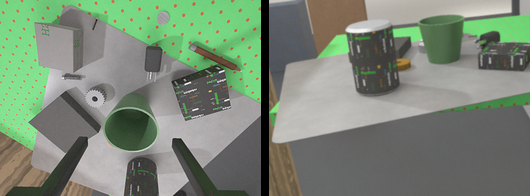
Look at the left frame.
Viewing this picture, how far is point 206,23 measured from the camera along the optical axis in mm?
220

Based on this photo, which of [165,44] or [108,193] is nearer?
[165,44]

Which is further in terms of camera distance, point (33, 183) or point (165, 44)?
point (33, 183)

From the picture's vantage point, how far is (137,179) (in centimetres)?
29.9

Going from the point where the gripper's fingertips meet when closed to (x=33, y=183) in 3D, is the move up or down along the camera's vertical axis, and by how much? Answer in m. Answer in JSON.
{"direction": "down", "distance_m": 0.259}

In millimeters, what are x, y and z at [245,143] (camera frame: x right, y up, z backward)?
(1059, -416, -1324)

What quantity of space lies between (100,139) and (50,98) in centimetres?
14.5

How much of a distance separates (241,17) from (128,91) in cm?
21.0

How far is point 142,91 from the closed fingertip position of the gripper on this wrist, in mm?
136

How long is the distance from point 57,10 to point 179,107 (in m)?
0.27

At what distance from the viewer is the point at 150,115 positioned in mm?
208

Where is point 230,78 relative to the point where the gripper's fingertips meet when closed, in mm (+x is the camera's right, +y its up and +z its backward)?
(177, 83, -96)

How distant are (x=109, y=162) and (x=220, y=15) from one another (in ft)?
1.26

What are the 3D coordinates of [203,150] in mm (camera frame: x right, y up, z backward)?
(165, -119, -328)

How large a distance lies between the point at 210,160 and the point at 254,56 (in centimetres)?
24.0

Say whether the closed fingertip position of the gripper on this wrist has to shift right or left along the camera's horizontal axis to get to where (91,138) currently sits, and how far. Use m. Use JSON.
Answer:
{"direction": "left", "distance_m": 0.093}

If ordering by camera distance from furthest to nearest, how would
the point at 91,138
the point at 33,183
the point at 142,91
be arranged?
the point at 33,183 → the point at 91,138 → the point at 142,91

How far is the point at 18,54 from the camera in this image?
26.8 cm

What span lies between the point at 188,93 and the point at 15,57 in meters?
0.32

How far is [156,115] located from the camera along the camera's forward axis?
0.30 metres

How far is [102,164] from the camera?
380 mm

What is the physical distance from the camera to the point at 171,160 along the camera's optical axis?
0.35 metres

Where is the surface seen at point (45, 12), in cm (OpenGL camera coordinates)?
(-13.8, 13.9, -23.3)

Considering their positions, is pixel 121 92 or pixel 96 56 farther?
pixel 121 92

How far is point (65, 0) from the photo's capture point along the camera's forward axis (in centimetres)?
22.3

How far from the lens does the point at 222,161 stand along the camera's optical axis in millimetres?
1446

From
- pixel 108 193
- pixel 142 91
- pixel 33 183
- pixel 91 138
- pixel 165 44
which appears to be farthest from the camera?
pixel 33 183
